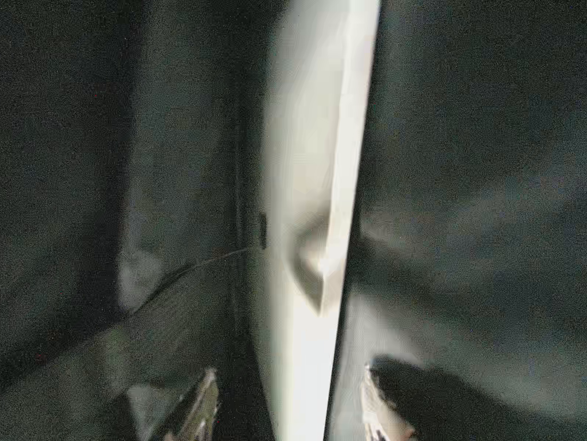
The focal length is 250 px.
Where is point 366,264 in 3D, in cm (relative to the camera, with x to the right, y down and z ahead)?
(2.8, 1.6, 9.3)

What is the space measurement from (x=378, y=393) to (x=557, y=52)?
86 mm

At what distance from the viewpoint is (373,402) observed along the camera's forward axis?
0.248ft

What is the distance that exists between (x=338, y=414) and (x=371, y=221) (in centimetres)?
8.9

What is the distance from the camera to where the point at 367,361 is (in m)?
0.098

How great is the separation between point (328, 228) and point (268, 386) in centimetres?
13.3

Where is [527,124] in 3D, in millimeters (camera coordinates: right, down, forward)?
(46, -18, 50)

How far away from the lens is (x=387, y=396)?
77 millimetres

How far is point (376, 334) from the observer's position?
9.2 centimetres

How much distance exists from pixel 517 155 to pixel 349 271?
64mm

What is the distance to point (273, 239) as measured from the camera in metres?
0.145

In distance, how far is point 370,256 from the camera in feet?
0.299

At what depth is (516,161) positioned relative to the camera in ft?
0.169

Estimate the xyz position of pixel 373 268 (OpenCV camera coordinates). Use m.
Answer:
(0.029, 0.016, 0.090)

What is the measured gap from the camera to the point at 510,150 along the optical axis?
0.052 m

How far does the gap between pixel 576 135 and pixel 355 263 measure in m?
0.066

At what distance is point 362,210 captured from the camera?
0.302 feet
